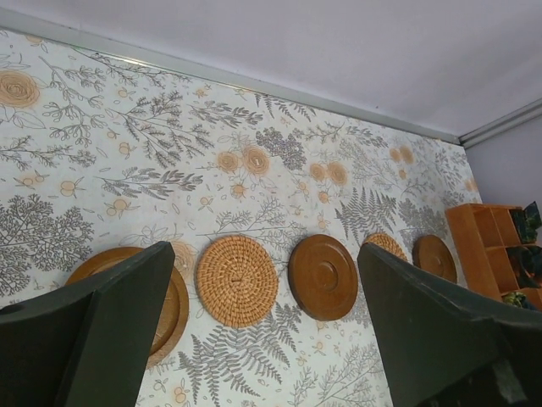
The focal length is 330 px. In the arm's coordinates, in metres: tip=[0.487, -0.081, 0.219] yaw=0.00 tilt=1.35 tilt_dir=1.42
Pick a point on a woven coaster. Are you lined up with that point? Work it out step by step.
Woven coaster: at (237, 280)
Spot straight below the gripper: (148, 304)
Offset right in the picture ≈ 0.088 m
Offset up in the picture ≈ 0.032 m
Picture right, in the arm's axes = (cos(yaw), sin(yaw)) = (cos(0.00), sin(0.00)) = (1.000, 0.000)
Picture up, in the arm's axes = (-sin(yaw), cos(yaw)) = (0.000, 1.000)
Move = offset right * picture right + offset up * picture up = 0.088 * (1.000, 0.000) + 0.032 * (0.000, 1.000) = (0.088, 0.032) m
Target = tip + move = (0.487, -0.081) + (0.088, 0.032) = (0.575, -0.049) m
Length of the move = sqrt(0.088^2 + 0.032^2) = 0.094 m
Lined up (within 0.02 m)? 0.094 >= 0.02, so no
